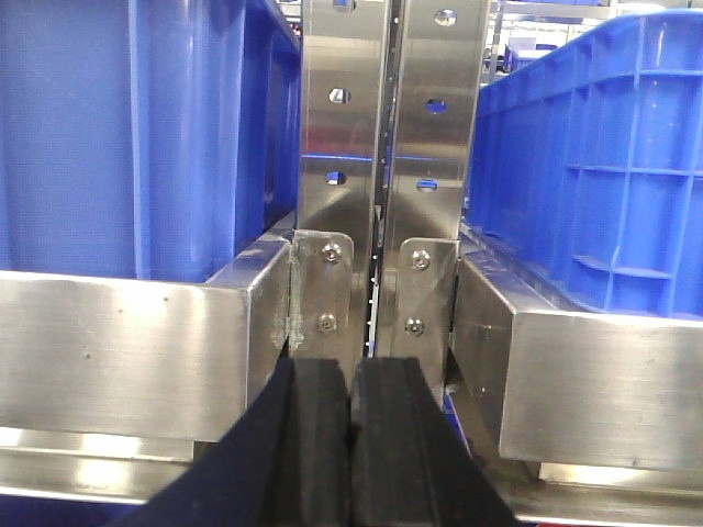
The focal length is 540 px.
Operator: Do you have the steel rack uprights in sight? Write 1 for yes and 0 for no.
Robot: 1
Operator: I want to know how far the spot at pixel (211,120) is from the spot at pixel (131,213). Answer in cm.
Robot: approx. 6.1 cm
